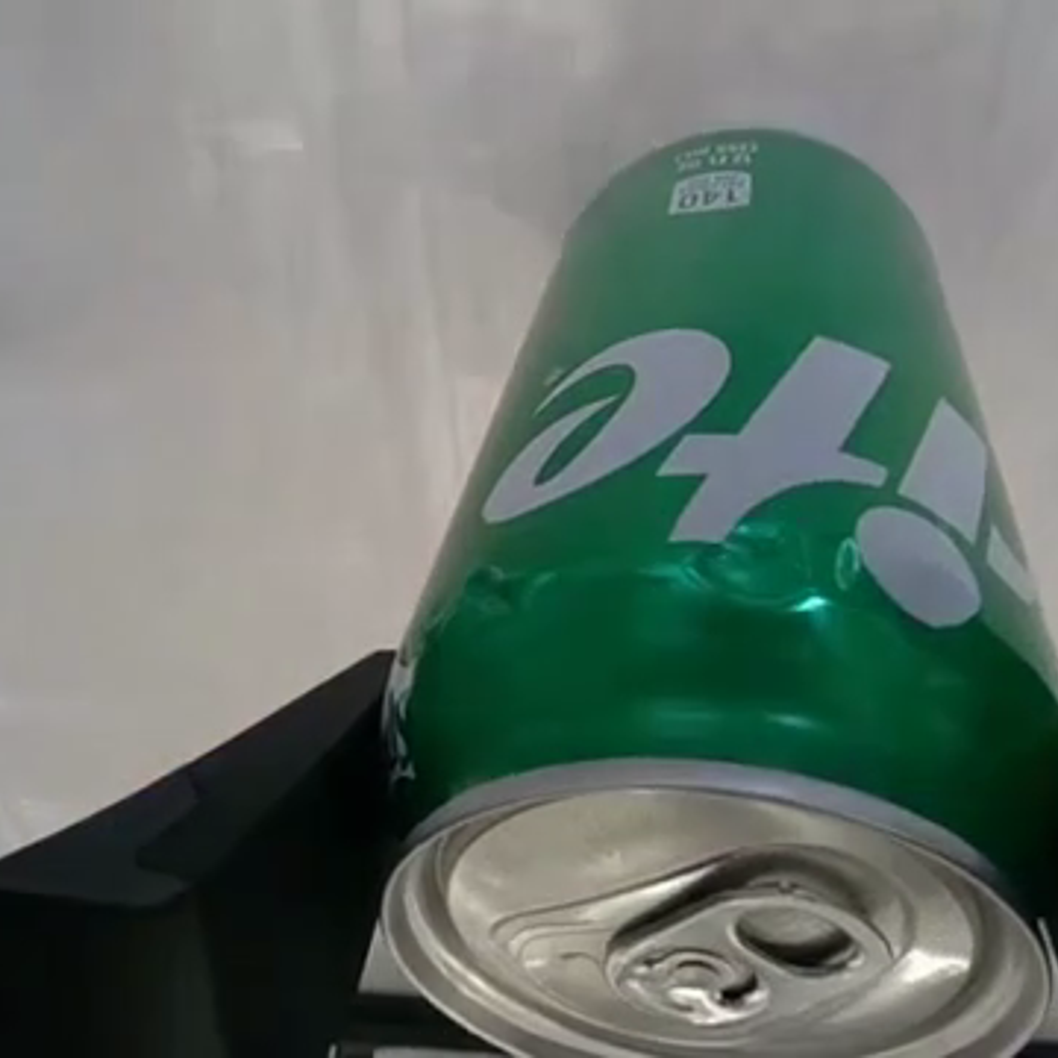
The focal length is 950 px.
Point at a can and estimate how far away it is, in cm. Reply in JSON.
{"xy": [727, 715], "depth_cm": 6.7}
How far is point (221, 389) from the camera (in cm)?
19.5
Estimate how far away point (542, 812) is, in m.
0.073
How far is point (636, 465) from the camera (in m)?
0.080
